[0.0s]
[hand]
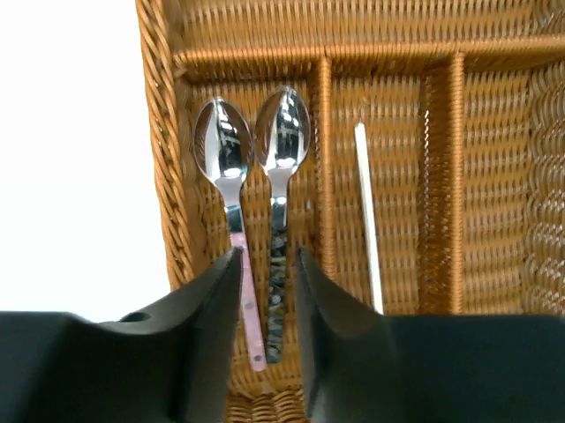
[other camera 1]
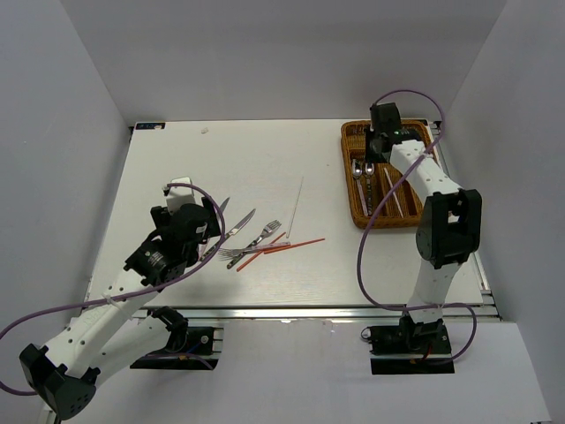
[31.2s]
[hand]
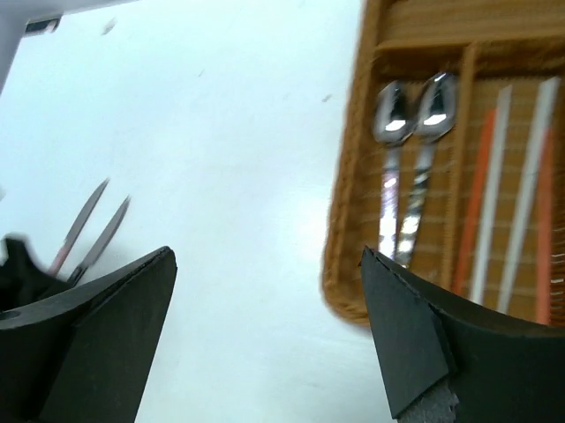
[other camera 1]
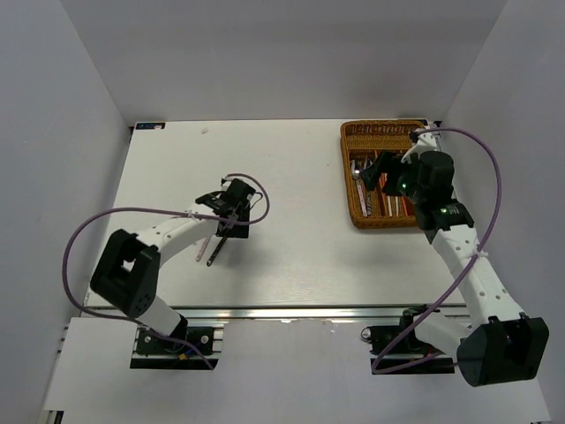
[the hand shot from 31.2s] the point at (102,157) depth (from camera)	54.7 centimeters
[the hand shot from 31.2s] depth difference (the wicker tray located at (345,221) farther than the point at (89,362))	23.7 centimeters
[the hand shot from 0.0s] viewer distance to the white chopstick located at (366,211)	26.7 centimeters
